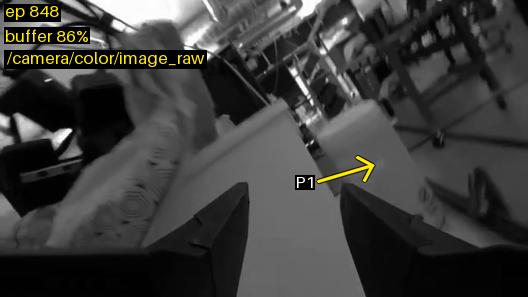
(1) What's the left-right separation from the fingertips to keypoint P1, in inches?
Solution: 5.5 to the right
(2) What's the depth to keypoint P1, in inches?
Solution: 15.1
